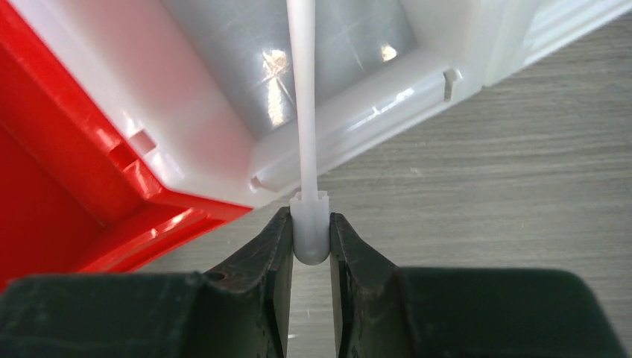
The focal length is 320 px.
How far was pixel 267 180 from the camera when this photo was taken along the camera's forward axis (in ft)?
0.486

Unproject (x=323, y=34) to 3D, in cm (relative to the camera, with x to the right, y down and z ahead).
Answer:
(0.3, -7.2, 15.9)

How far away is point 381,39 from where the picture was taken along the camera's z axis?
15.9cm

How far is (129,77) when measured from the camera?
0.345 feet

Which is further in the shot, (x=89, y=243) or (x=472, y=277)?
(x=89, y=243)

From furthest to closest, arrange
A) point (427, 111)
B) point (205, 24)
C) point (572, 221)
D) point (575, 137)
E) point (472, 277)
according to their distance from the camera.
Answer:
1. point (572, 221)
2. point (575, 137)
3. point (205, 24)
4. point (427, 111)
5. point (472, 277)

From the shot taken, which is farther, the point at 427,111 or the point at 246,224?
the point at 246,224

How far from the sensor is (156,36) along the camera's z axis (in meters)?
0.132

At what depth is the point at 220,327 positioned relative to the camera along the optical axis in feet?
0.139

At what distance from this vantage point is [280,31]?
6.26 inches

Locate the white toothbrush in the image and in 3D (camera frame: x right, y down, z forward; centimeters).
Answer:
(302,111), at (-0.5, -2.3, 11.0)

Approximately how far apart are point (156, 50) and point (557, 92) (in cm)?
19.8

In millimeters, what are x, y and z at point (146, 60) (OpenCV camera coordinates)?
(-63, -44, 117)

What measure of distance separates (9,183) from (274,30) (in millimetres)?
167

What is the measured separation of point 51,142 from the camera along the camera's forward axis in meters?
0.186

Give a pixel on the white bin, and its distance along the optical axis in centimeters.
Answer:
(223, 83), 16.9 centimeters

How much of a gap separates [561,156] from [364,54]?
0.131 metres

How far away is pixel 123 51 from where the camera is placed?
0.108 m

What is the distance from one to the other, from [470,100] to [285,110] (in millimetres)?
101
